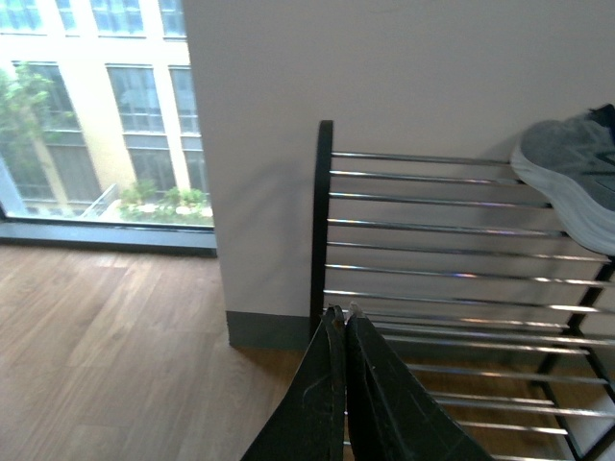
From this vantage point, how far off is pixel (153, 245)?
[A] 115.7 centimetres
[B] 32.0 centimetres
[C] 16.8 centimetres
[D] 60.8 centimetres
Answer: [A] 115.7 centimetres
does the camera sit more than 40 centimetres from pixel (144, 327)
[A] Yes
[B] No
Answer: [A] Yes
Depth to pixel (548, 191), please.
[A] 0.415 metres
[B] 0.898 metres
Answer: [A] 0.415 metres
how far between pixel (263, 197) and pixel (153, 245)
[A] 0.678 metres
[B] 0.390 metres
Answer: [A] 0.678 metres
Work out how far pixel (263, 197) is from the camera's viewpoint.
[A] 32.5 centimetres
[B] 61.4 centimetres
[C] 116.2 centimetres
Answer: [B] 61.4 centimetres
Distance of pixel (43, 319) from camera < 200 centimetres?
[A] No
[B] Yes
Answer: [B] Yes
